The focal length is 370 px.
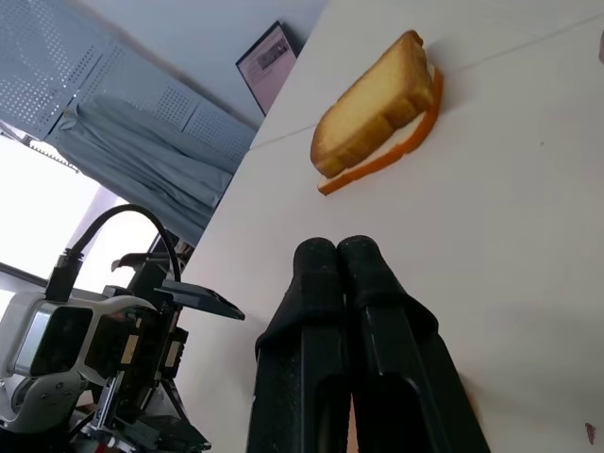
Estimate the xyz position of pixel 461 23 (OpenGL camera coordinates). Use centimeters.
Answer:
(15.4, 19.0, -34.3)

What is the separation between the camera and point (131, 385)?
265 millimetres

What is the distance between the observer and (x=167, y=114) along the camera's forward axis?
145.7 cm

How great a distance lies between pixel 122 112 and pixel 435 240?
1403 millimetres

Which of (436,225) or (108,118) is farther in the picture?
(108,118)

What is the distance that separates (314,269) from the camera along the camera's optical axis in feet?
0.272

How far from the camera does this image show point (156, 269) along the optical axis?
0.999ft

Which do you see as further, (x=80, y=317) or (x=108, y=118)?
(x=108, y=118)

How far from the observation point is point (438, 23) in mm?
377

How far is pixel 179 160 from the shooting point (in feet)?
4.700

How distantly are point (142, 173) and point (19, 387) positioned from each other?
4.047ft

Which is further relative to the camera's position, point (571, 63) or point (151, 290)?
point (151, 290)

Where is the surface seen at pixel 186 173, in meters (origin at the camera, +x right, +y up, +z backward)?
(-0.425, 0.206, -1.438)

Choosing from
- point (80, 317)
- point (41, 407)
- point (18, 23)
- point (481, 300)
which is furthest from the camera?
point (18, 23)

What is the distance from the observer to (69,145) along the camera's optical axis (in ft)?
4.257

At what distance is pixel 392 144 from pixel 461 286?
0.488ft

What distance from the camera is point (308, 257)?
8.9cm

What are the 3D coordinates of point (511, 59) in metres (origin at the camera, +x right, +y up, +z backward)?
(0.156, 0.120, -0.265)

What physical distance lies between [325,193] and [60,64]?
1346 mm

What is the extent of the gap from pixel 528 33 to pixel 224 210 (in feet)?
1.689

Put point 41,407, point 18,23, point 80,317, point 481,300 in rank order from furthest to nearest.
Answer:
point 18,23 > point 41,407 > point 80,317 > point 481,300

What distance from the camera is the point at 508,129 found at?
0.238 metres
